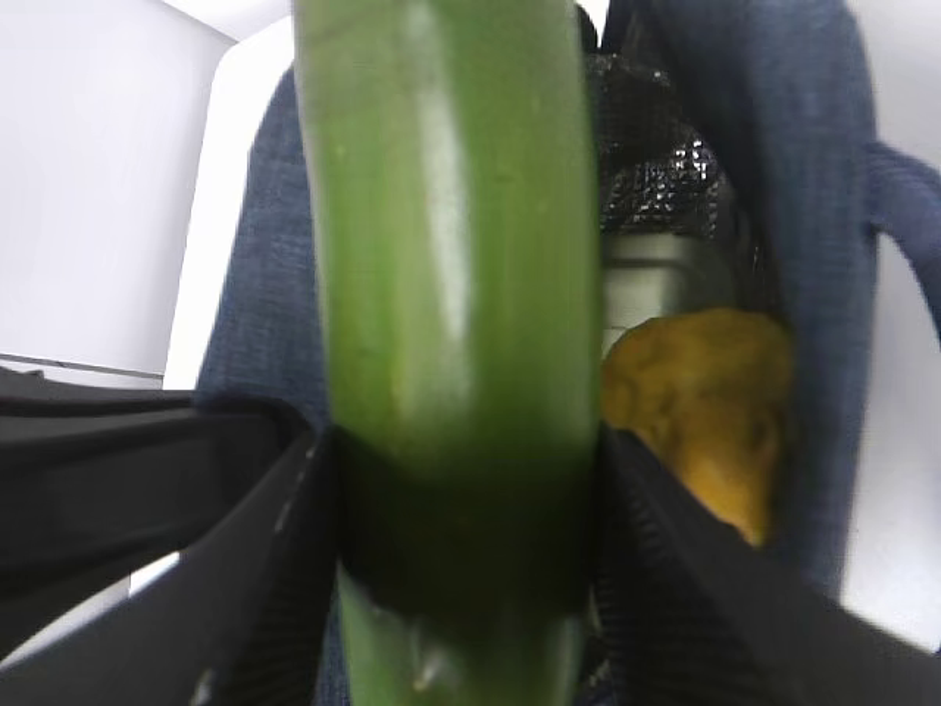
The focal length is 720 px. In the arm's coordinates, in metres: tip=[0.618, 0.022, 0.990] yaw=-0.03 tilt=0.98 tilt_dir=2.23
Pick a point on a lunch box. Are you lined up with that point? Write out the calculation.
Lunch box: at (655, 280)
Going straight down, the gripper lands at: (466, 478)
Offset right in the image: about -0.030 m, after correcting for the viewing angle (in raw pixels, the point is right of the landing spot)
Offset up in the image: about 0.074 m
Image right, in the arm's axes = (cos(yaw), sin(yaw)) = (cos(-0.03), sin(-0.03)) = (1.000, -0.030)
Image up, in the arm's axes = (-sin(yaw), cos(yaw)) = (0.030, 1.000)
Move = offset right * image right + offset up * image up = -0.030 * (1.000, -0.030) + 0.074 * (0.030, 1.000) = (-0.028, 0.075) m
New position = tip + move = (0.618, 0.022) + (-0.028, 0.075) = (0.590, 0.097) m
Length of the move = sqrt((-0.028)^2 + 0.075^2) = 0.080 m
Lined up (within 0.02 m)? 0.080 >= 0.02, so no
